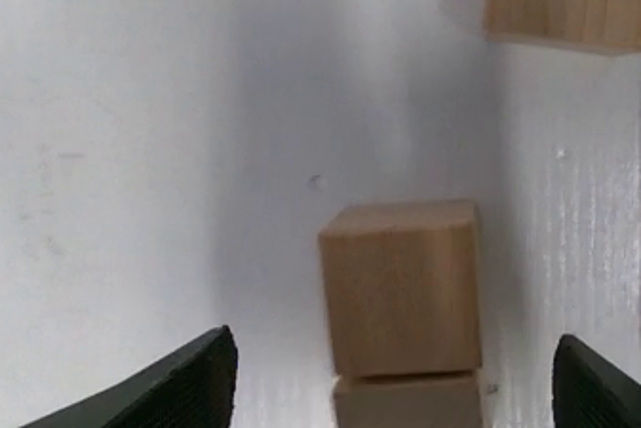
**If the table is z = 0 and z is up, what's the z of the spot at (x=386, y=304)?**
32 millimeters

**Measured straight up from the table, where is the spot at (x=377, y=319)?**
32 millimeters

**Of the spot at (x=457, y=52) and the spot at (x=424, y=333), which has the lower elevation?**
the spot at (x=457, y=52)

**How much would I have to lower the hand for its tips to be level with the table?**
27 millimeters

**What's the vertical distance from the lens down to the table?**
167 millimeters

